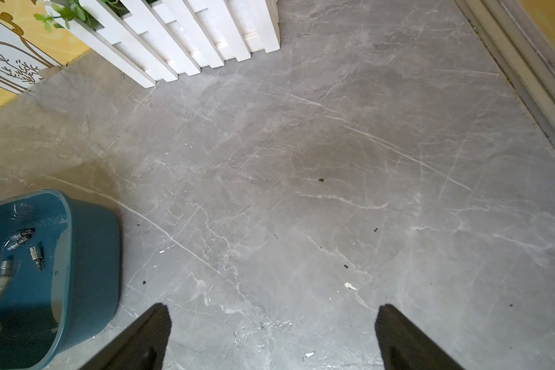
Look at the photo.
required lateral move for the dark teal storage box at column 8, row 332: left
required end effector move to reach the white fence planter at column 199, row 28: left: 7.7 cm, up: 12.4 cm, forward: 22.2 cm
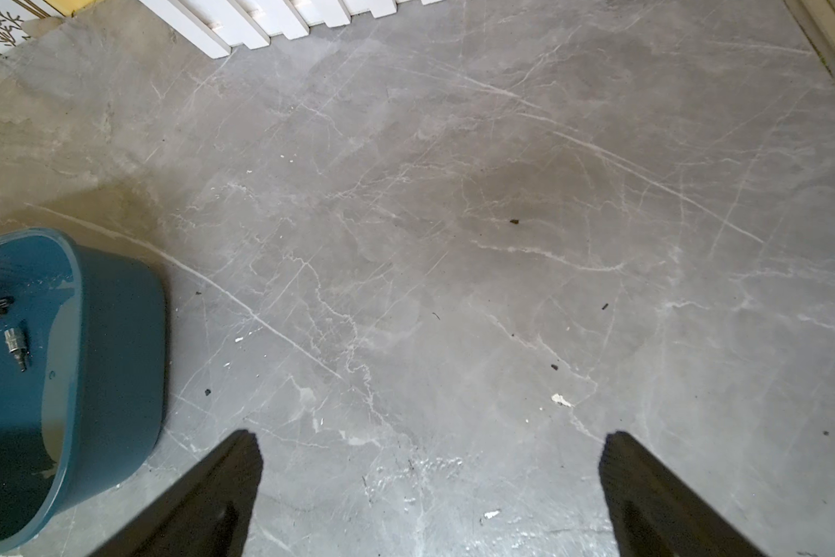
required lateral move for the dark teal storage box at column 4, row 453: left
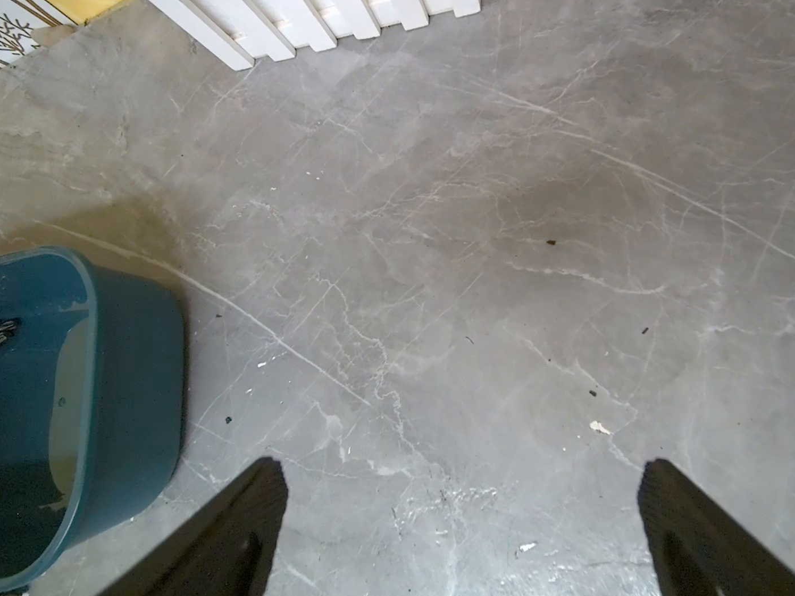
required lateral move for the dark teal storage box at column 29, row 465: left
